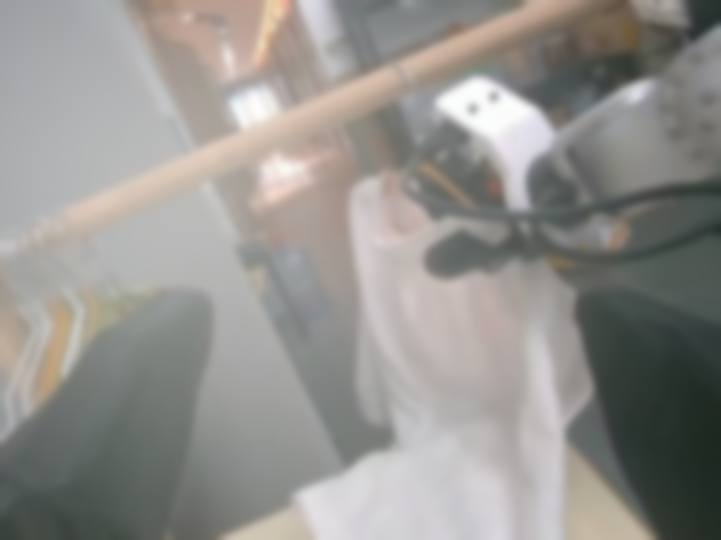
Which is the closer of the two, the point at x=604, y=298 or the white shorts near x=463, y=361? point at x=604, y=298
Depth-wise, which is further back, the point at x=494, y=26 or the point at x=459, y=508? point at x=459, y=508
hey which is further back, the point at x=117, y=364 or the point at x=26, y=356 point at x=26, y=356
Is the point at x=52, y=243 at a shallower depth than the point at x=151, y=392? no
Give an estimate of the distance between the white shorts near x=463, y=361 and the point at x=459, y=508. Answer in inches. 4
